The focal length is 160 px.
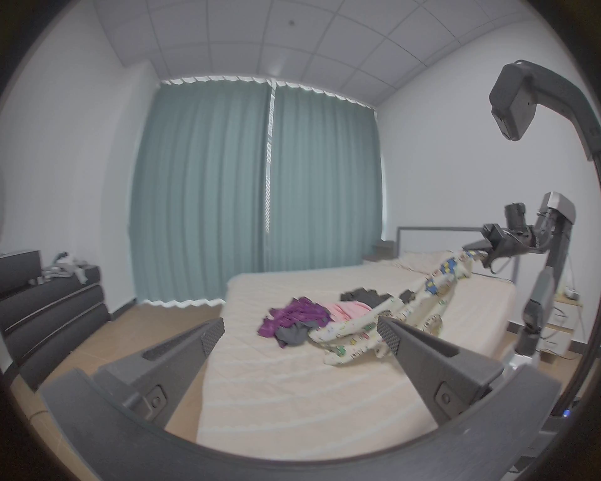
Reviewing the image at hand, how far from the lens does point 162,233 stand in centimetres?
144.5

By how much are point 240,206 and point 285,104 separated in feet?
4.84

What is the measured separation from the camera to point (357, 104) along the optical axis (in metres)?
2.06

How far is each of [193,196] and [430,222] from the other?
2.65 m

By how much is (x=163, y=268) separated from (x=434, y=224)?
3.07m

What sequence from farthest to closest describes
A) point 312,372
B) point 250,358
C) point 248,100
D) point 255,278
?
point 248,100 > point 255,278 > point 250,358 > point 312,372

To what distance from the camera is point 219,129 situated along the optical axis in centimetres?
153.1

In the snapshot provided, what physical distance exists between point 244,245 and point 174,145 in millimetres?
1437

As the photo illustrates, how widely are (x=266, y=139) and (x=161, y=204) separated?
1399 millimetres

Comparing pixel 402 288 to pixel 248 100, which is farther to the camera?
pixel 248 100

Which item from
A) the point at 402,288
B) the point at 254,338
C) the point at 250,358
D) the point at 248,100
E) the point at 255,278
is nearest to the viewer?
the point at 250,358

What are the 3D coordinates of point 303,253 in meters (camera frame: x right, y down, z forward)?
(0.040, 0.150, 1.921)

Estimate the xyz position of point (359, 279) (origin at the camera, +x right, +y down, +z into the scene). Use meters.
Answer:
(0.496, 0.326, 1.282)

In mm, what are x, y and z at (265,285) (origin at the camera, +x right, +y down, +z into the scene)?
(-258, 333, 1176)

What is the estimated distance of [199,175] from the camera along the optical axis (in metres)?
1.52

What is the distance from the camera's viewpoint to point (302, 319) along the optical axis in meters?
0.56

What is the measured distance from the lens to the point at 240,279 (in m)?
1.32

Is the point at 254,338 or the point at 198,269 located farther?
the point at 198,269

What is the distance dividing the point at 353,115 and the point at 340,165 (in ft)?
3.17

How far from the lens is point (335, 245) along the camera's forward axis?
6.706 ft

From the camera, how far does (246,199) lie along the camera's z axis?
1688 millimetres

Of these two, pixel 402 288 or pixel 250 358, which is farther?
pixel 402 288

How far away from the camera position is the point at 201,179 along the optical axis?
5.030ft
